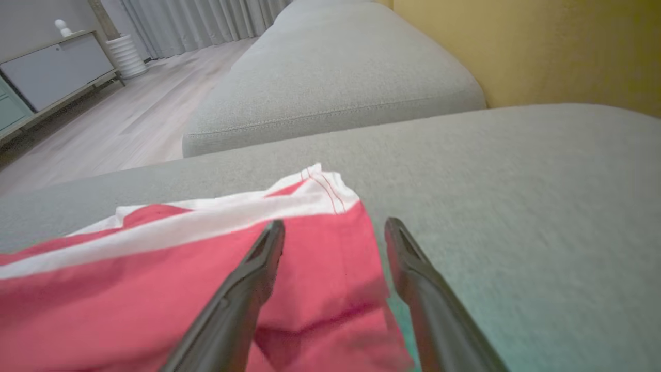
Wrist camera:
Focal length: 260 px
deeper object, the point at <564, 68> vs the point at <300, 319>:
point at <564, 68>
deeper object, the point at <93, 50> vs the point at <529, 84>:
point at <93, 50>
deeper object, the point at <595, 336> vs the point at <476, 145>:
point at <476, 145>
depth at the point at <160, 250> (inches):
5.3
